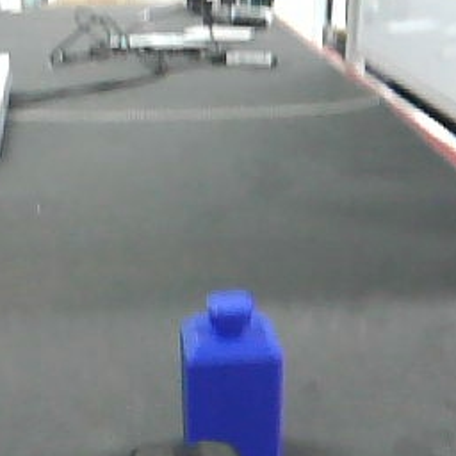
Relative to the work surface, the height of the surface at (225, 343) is 76 mm.
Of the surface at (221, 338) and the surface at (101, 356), the surface at (221, 338) is higher.
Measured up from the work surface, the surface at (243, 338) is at 77 mm.
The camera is 263 mm above the work surface.
